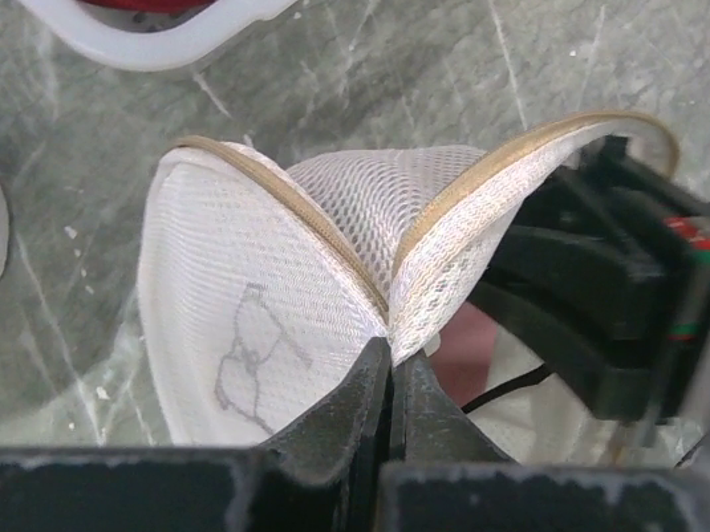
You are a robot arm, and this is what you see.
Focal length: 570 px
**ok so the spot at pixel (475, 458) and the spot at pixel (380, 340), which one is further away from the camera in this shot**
Probably the spot at pixel (380, 340).

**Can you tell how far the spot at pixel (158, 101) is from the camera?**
The depth is 0.32 m.

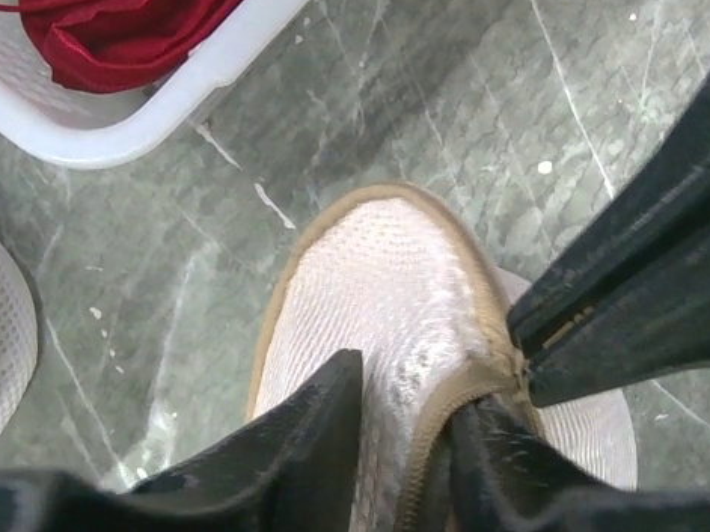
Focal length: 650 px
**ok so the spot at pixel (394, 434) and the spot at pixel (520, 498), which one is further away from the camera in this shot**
Probably the spot at pixel (394, 434).

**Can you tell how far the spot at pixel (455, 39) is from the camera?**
The depth is 0.34 m.

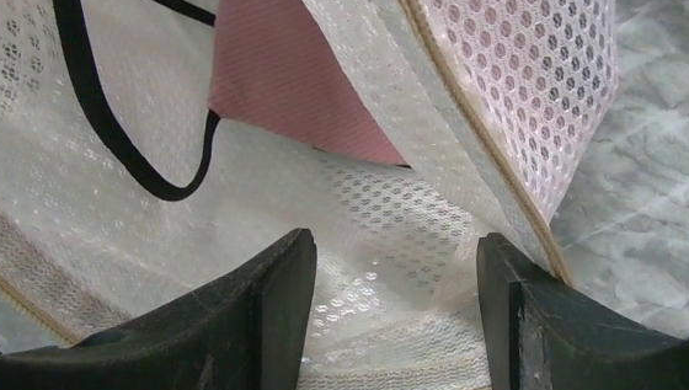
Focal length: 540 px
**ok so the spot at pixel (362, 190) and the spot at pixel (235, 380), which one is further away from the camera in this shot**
Probably the spot at pixel (362, 190).

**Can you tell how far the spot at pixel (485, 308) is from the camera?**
The depth is 0.12 m.

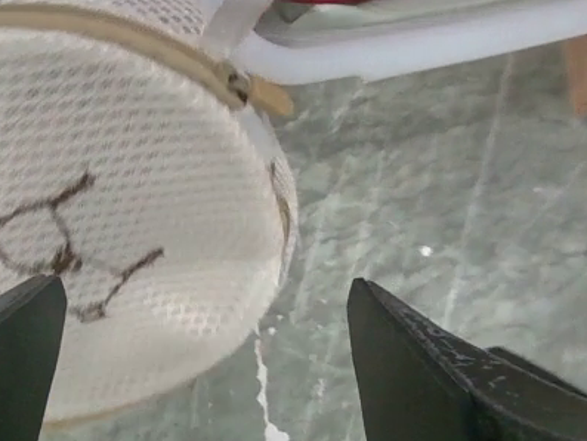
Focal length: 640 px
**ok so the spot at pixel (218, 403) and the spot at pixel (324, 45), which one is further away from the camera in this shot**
Probably the spot at pixel (218, 403).

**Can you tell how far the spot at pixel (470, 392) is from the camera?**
The depth is 0.08 m.

